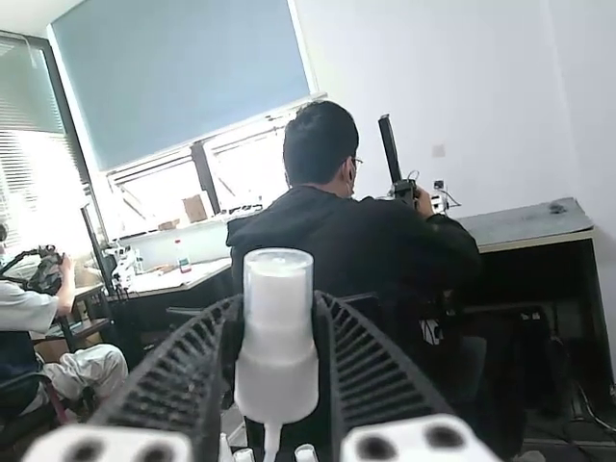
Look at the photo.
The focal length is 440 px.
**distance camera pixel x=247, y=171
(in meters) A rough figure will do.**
approx. 2.35 meters

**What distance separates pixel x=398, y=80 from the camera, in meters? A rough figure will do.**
approx. 1.82 meters

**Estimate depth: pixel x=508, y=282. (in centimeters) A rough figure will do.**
approx. 154 centimeters

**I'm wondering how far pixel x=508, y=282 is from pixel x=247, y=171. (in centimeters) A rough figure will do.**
approx. 138 centimeters

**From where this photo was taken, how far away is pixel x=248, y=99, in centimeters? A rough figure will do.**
approx. 220 centimeters

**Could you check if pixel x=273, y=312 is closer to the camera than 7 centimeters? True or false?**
false

